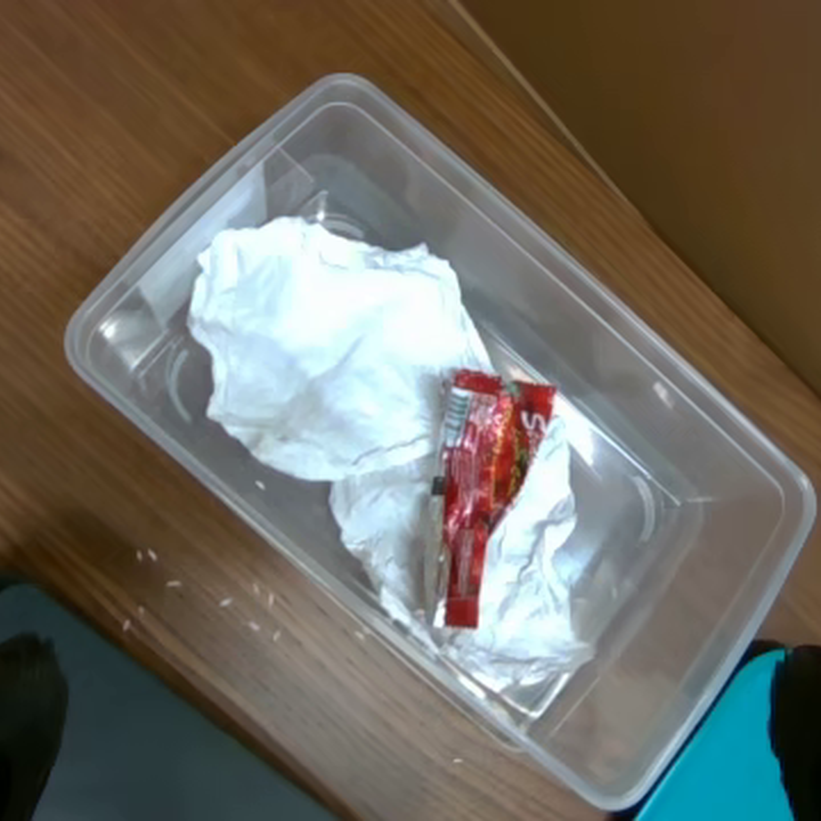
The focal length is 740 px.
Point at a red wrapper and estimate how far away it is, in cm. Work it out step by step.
Position in the image: (498, 411)
Edges: (462, 625), (503, 380)
Span in pixels = √((503 − 462)² + (625 − 380)²) = 248 px
Real span ≈ 13.2 cm
Depth = focal length × real span / span in pixels = 740 × 13.2 / 248 = 39.4 cm
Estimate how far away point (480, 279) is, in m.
0.427
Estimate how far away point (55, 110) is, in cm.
41.5
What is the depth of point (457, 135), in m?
0.470
